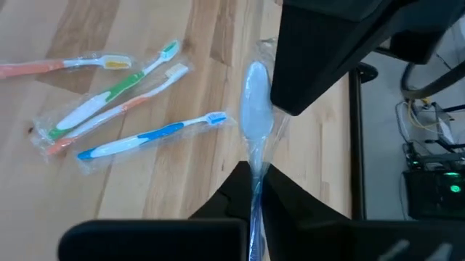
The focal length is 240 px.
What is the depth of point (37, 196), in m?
0.218
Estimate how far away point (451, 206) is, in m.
2.214
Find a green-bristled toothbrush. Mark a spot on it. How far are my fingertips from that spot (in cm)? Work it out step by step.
Where the fingertips would meet: pixel (255, 171), depth ≈ 10.9 cm
Green-bristled toothbrush: pixel (100, 100), depth ≈ 26.0 cm
Ahead = object depth - fingertip depth = 26.0 - 10.9 = 15.1 cm
Right of the fingertips ≈ -15.7 cm
Down from the fingertips ≈ -5.3 cm
Straight-line distance = √(ahead² + right² + down²) = √(15.1² + (-15.7)² + (-5.3)²) = 22.4 cm
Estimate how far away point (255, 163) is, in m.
0.099
